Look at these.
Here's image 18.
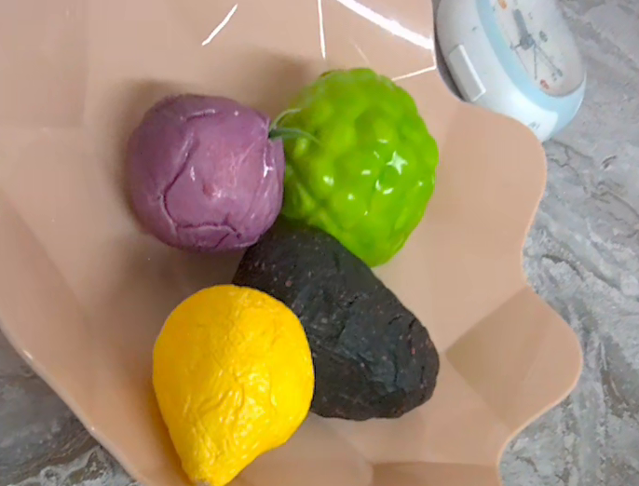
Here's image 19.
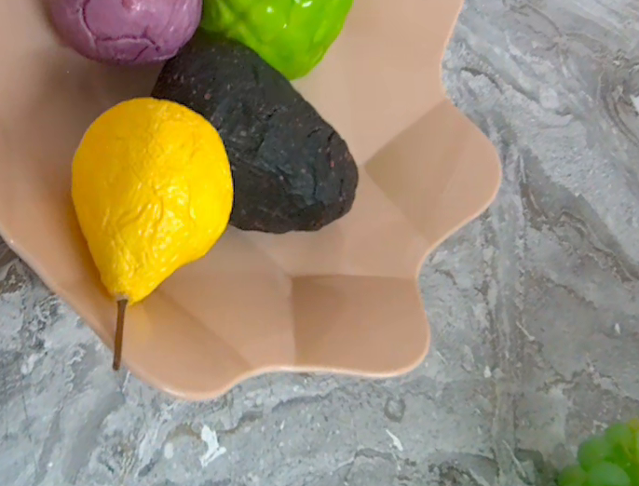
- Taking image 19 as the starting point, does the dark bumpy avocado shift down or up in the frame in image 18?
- down
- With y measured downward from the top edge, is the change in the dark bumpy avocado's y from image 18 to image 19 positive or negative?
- negative
